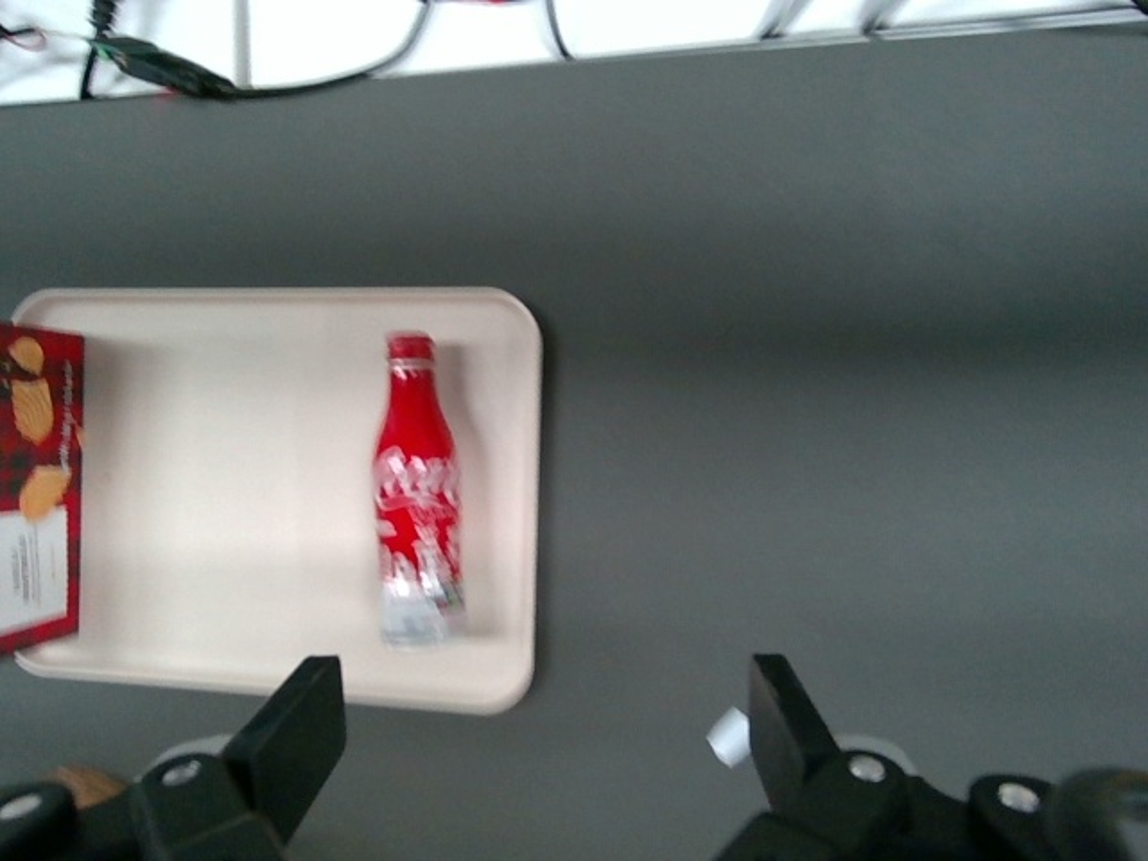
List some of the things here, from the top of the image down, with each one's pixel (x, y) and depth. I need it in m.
red snack box: [42, 372], 0.457 m
red bottle: [415, 465], 0.421 m
white tray: [228, 533], 0.476 m

